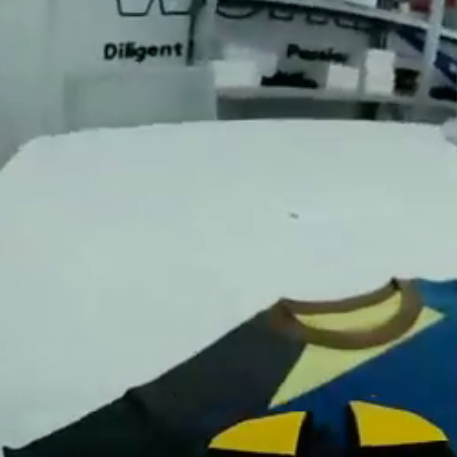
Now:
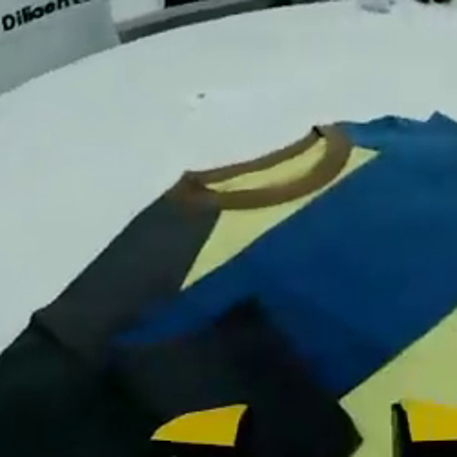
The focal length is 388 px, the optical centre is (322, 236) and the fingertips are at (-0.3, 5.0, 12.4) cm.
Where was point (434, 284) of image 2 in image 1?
out of view
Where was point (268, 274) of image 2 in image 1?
[341, 410]
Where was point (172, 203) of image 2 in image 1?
[266, 326]
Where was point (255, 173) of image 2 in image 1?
[339, 315]
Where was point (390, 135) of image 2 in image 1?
[456, 299]
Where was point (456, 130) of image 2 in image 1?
out of view
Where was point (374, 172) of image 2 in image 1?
[438, 333]
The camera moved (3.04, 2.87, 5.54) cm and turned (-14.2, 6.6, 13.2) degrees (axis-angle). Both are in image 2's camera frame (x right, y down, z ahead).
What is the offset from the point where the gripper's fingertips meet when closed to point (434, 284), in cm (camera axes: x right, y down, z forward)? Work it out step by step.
In image 1: out of view, so can't triangulate
Depth by eye ~ 19.2 cm
Right of the camera ~ 5.7 cm
Down from the camera ~ 2.5 cm
From the fingertips = (right, down, depth) - fingertips = (5.7, 2.5, 19.2) - (-0.3, 5.0, 12.4) = (6.0, -2.5, 6.8) cm
Would the fingertips close on that exact spot? no
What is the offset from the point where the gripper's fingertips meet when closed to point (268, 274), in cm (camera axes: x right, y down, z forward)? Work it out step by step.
In image 1: (341, 410)
Lens distortion: too large to triangulate
Depth by eye ~ 19.8 cm
Right of the camera = (x - centre x) * depth / focal length = (268 - 322) * 19.8 / 388 = -2.8 cm
Down from the camera = (y - centre y) * depth / focal length = (274 - 236) * 19.8 / 388 = 1.9 cm
From the fingertips = (right, down, depth) - fingertips = (-2.8, 1.9, 19.8) - (-0.3, 5.0, 12.4) = (-2.5, -3.1, 7.4) cm
Would the fingertips close on that exact spot? no
